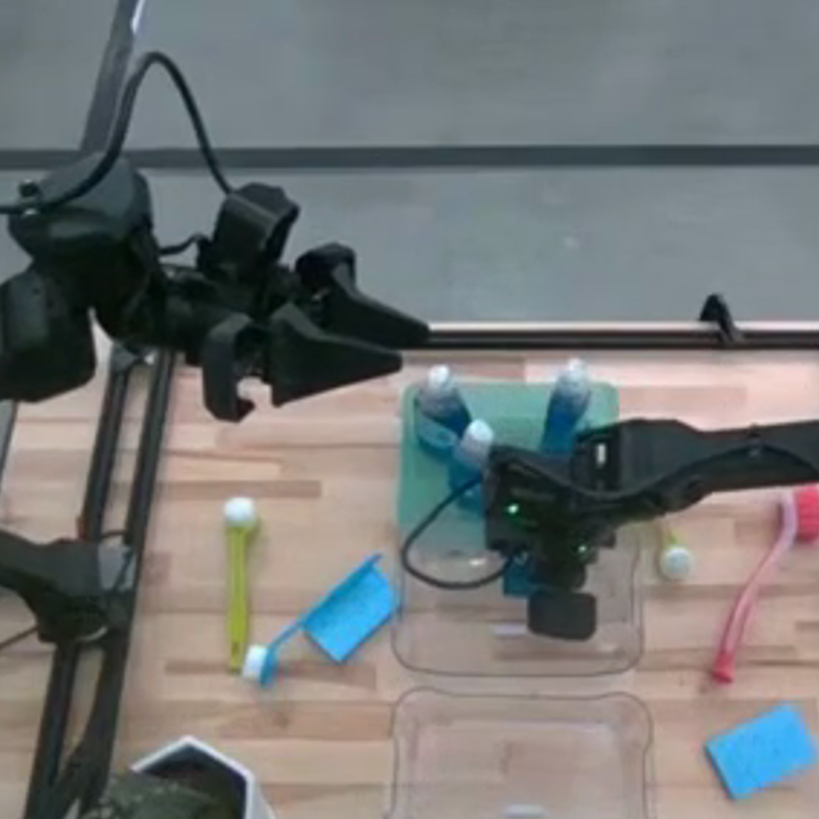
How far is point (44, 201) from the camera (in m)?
0.516
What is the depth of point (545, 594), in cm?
84.5
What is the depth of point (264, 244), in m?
0.555
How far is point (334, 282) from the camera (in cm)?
59.9
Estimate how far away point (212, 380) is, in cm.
50.7
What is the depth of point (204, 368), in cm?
50.5
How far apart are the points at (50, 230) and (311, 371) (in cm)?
16.0
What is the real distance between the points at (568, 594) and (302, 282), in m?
0.387
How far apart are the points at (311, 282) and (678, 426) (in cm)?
30.4
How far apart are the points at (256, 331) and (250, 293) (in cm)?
3.8
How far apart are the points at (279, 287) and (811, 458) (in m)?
0.399
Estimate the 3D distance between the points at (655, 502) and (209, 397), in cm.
36.2
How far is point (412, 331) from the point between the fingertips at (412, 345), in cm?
2.5
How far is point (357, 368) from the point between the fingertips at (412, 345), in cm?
4.2
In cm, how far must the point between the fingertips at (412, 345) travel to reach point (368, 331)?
4.7
